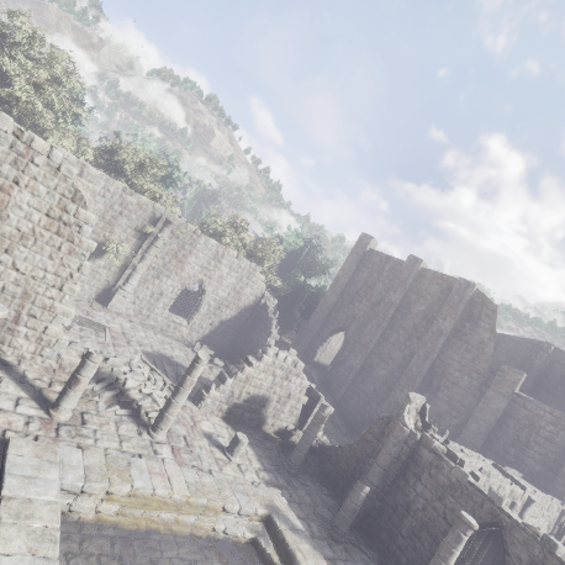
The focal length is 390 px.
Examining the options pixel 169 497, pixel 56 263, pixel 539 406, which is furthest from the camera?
pixel 539 406

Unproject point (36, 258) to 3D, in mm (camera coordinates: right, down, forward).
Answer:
(-8273, -832, 13157)

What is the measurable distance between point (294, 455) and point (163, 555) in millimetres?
8634

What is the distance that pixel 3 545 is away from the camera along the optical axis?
770 centimetres

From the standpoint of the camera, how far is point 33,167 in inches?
485

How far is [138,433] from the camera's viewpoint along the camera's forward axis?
14.1 meters

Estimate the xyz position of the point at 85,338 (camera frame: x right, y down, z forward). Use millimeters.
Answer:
(-9151, 2569, 18507)

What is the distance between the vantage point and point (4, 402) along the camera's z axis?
11.6 meters

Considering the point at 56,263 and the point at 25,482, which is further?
the point at 56,263

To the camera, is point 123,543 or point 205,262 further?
point 205,262

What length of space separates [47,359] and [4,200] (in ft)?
19.2

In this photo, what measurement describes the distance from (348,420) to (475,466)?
580 inches

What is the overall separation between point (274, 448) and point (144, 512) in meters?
9.07

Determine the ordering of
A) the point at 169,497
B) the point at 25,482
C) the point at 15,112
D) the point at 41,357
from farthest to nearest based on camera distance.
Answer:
the point at 15,112
the point at 41,357
the point at 169,497
the point at 25,482

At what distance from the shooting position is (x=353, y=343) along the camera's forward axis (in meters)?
32.6

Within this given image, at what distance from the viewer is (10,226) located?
1253 cm

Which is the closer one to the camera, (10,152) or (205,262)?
(10,152)

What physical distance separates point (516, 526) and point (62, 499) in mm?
14088

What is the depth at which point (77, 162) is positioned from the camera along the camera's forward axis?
2097 centimetres

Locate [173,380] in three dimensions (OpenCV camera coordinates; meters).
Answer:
(-5.29, 4.70, 19.48)

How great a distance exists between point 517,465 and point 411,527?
1228cm

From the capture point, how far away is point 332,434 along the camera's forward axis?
88.4 feet

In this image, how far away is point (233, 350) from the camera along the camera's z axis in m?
29.7
